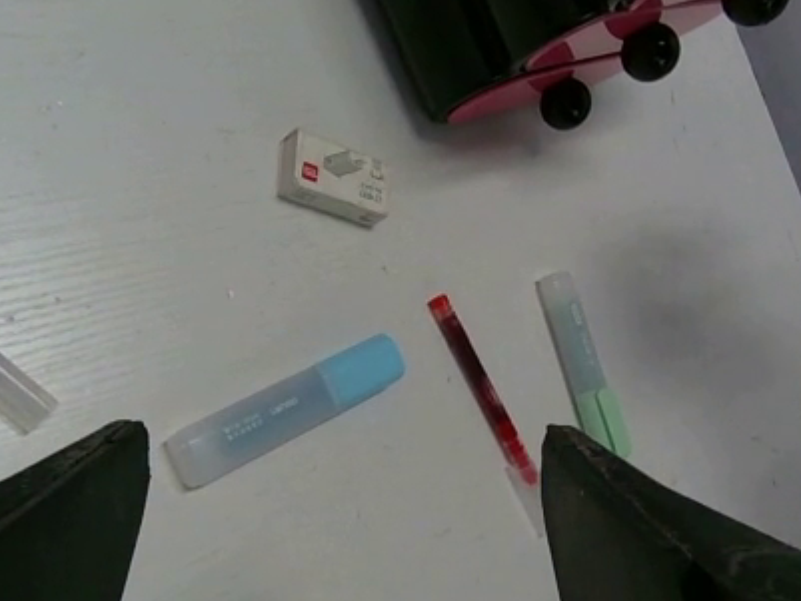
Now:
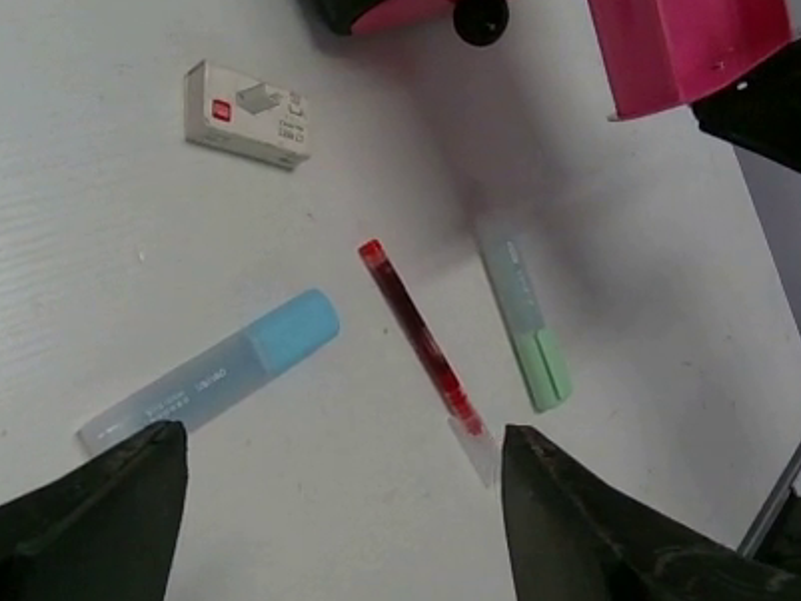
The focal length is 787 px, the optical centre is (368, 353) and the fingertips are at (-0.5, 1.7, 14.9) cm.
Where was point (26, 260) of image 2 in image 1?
[132, 291]
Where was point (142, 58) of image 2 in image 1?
[246, 126]
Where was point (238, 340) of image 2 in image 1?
[311, 374]
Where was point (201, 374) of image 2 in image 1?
[275, 400]
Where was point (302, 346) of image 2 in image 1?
[369, 385]
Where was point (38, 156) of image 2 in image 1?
[150, 204]
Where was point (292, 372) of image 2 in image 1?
[359, 408]
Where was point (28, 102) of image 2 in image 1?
[146, 159]
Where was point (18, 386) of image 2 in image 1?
[117, 397]
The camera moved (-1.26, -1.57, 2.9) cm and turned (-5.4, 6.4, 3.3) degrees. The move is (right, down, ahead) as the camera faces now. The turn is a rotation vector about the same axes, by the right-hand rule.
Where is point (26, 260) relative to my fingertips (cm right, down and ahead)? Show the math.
In image 1: (132, 291)
Lens distortion: small
With the camera's turn undone = (132, 291) rotated by (5.4, -6.4, -3.3) degrees = (23, 228)
Parallax in y = 228 - 260 = -32 px
Pixels from centre = 228 - 353 = -125 px
Depth = (focal length * move down - pixels from centre * move ahead) / parallax = (787 * (-1.57) - (-125) * 2.9) / (-32) = (-1235.59 - (-362.5)) / (-32) = -873.09 / (-32) = 27.3 cm
Right of the camera = (x - centre x) * depth / focal length = (26 - 368) * 27.3 / 787 = -11.9 cm
Down from the camera = (y - centre y) * depth / focal length = (260 - 353) * 27.3 / 787 = -3.2 cm
From the fingertips = (right, down, depth) - fingertips = (-11.9, -3.2, 27.3) - (-0.5, 1.7, 14.9) = (-11.4, -4.9, 12.4) cm
Would the fingertips close on that exact spot? no
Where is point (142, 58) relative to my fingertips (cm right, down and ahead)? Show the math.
In image 1: (246, 126)
Lens distortion: small, but the point shifts too little to triangulate reliably
Depth by eye: about 31.8 cm
Right of the camera = (x - centre x) * depth / focal length = (142 - 368) * 31.8 / 787 = -9.1 cm
Down from the camera = (y - centre y) * depth / focal length = (58 - 353) * 31.8 / 787 = -11.9 cm
From the fingertips = (right, down, depth) - fingertips = (-9.1, -11.9, 31.8) - (-0.5, 1.7, 14.9) = (-8.6, -13.6, 16.9) cm
Would the fingertips close on that exact spot? no
